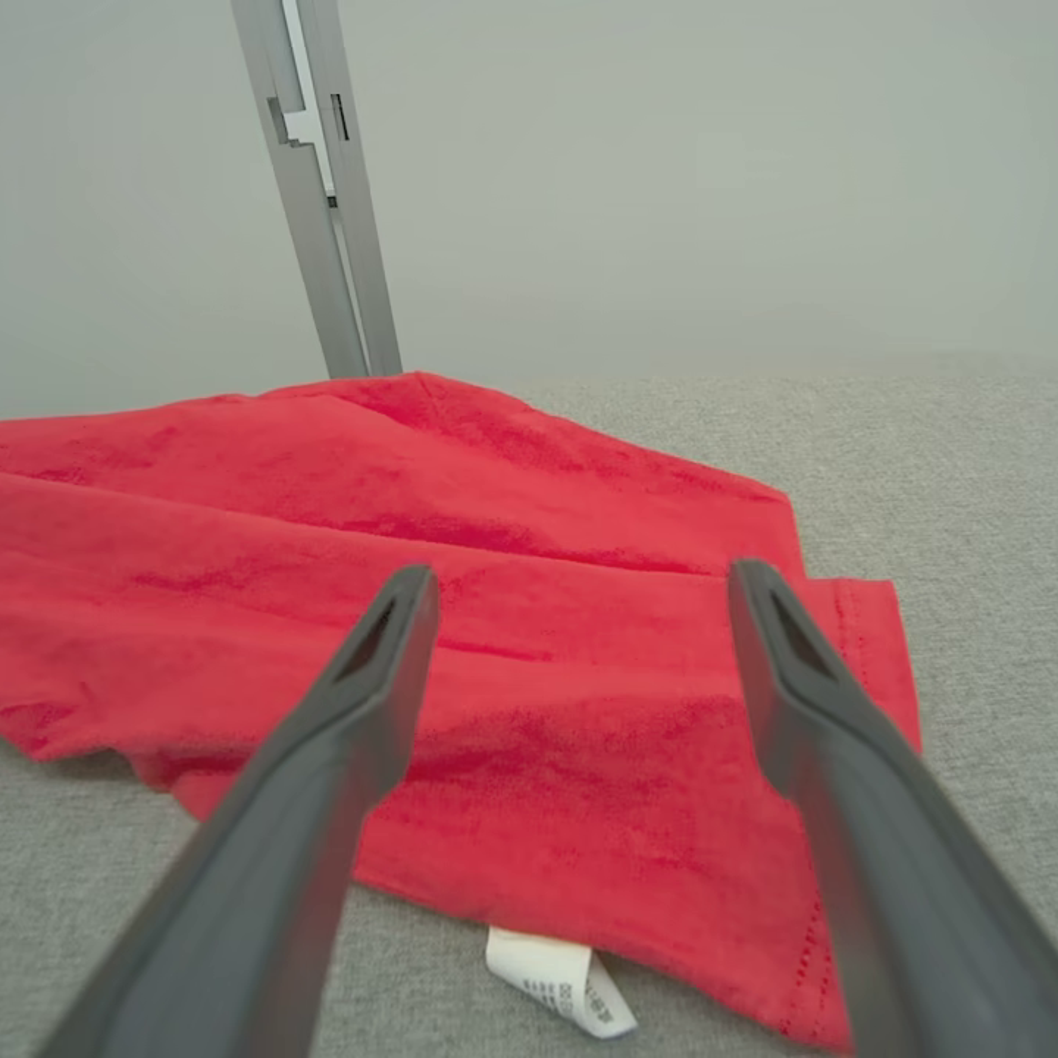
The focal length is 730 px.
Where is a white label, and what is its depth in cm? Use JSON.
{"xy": [551, 967], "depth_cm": 15.6}
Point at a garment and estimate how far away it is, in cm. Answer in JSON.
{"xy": [102, 575], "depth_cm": 23.7}
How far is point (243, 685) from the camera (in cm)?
19.8
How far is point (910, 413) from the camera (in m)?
0.371
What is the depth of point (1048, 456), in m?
0.330
